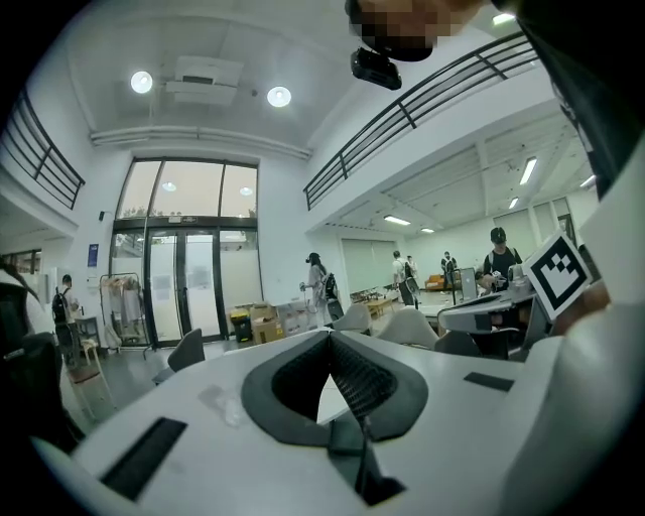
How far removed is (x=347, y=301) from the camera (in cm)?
424.9

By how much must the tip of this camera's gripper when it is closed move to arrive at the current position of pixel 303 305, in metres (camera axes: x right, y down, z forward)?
(-0.462, 0.934, 2.916)

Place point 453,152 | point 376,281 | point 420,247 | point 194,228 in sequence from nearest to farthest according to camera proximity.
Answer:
point 453,152 < point 194,228 < point 376,281 < point 420,247

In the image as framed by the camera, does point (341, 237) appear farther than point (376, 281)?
No

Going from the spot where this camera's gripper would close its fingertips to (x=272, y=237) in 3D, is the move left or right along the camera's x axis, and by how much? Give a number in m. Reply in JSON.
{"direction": "left", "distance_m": 1.236}

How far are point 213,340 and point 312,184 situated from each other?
4313mm

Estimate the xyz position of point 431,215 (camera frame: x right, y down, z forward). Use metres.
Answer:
(3.266, -1.322, 4.071)

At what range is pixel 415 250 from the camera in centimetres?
615.1

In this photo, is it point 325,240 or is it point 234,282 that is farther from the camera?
point 325,240

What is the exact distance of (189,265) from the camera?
2.476 metres

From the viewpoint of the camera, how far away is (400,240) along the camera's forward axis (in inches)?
253.63

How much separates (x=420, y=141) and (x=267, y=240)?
3.297 m

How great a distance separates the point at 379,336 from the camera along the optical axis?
1.031 meters

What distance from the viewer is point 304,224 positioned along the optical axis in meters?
3.826

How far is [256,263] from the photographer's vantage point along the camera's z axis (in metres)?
3.290

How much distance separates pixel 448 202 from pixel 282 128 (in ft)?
15.166

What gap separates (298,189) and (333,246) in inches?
72.59

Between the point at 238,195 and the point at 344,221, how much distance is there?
282.5 centimetres

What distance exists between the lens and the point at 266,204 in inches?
133.82

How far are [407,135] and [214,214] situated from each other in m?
3.851

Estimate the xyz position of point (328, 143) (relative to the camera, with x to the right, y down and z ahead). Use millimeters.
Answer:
(50, -2842, 3265)

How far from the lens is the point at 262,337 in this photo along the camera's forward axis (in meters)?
2.234

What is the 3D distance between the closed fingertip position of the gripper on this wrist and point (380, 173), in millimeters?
2405

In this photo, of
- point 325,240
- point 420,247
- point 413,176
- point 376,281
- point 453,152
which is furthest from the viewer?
point 420,247

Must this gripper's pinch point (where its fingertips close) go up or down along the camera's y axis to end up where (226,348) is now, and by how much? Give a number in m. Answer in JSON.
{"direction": "down", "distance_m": 1.604}

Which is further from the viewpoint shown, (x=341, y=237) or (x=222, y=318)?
(x=341, y=237)

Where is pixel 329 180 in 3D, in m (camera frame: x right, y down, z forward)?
(0.068, -1.741, 3.223)
